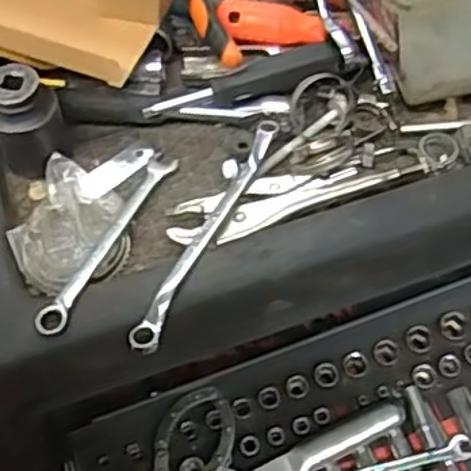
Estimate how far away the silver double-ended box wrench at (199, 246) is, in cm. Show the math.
Edges: (270, 121), (136, 352)
True span across the view ≈ 17.9 cm
Span in the image = √((270 − 136)² + (352 − 121)²) = 267 px
Focal length ≈ 750 px
Depth = focal length × true span ÷ span in the image = 750 × 17.9 ÷ 267 = 50.3 cm
